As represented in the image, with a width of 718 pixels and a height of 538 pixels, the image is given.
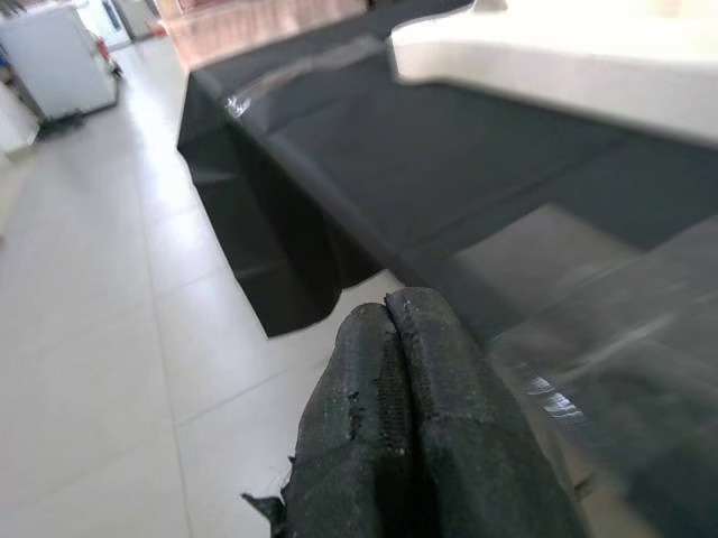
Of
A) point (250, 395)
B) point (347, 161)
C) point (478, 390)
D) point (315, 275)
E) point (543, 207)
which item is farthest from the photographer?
point (250, 395)

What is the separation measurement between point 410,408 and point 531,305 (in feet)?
0.325

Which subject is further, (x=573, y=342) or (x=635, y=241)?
(x=635, y=241)

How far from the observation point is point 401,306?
85 millimetres

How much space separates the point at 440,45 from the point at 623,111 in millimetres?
138

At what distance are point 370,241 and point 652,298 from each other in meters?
0.111

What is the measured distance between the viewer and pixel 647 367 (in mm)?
125

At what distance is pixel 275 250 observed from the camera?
0.703 metres

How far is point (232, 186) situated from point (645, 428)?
58.6 cm

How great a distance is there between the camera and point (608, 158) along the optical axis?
206mm

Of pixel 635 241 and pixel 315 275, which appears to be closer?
pixel 635 241

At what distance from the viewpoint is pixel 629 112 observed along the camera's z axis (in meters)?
0.227

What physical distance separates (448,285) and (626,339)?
0.058 meters

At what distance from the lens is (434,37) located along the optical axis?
316 mm

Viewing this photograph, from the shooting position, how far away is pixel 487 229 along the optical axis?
0.609 feet

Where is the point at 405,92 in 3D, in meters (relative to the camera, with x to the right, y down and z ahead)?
(0.030, -0.126, 0.325)

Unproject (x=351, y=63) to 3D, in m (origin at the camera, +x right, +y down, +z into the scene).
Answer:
(-0.010, -0.182, 0.402)

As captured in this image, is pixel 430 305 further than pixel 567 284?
No

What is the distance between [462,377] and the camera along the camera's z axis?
0.066 metres

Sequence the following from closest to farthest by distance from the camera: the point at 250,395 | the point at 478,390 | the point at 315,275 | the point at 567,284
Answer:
1. the point at 478,390
2. the point at 567,284
3. the point at 315,275
4. the point at 250,395

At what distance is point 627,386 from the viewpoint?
0.399ft

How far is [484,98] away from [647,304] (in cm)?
19.0

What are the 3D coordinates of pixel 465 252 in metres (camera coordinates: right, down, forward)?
(0.039, -0.006, 0.177)
